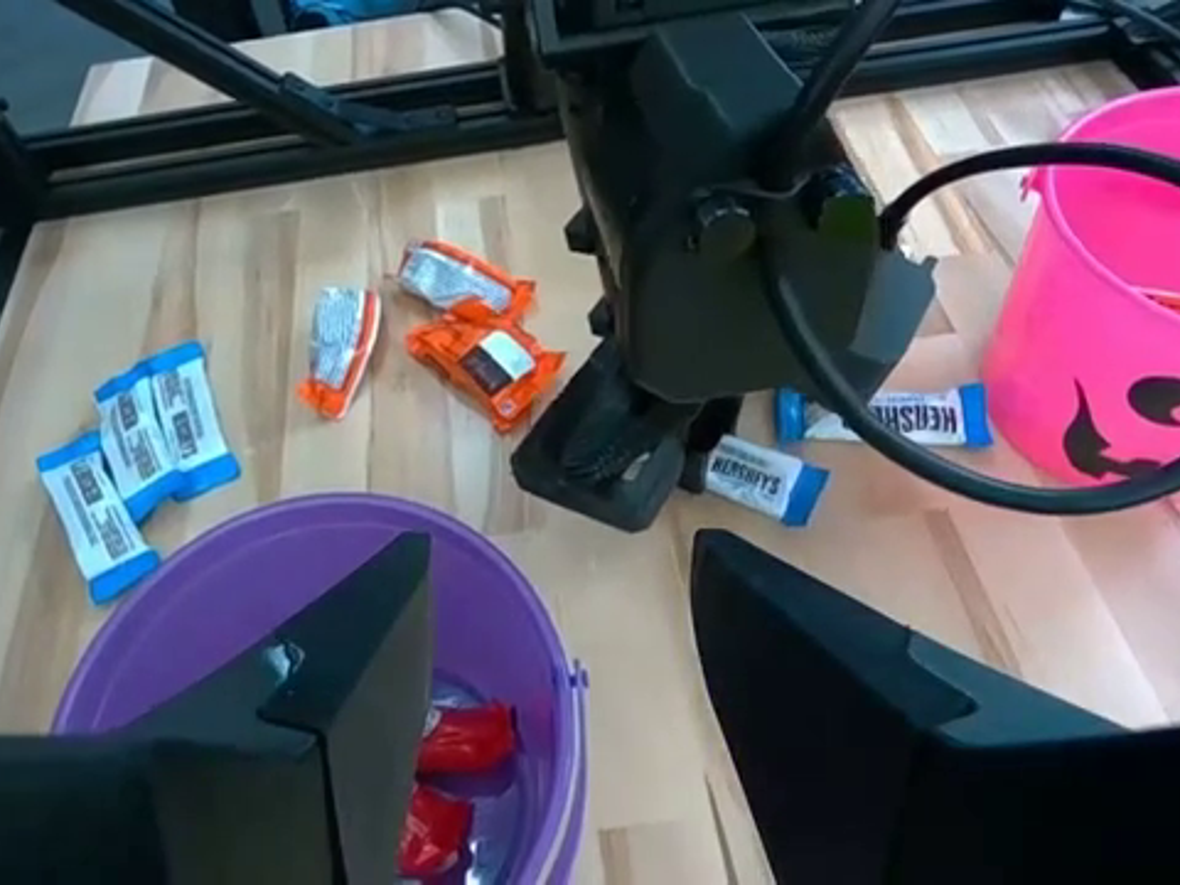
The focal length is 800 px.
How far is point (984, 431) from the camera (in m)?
0.365
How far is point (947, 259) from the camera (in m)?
0.434
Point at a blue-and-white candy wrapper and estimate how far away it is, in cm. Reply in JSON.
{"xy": [114, 561], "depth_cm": 36.8}
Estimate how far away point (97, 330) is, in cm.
47.1
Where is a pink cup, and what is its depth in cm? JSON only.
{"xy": [1114, 379], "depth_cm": 29.7}
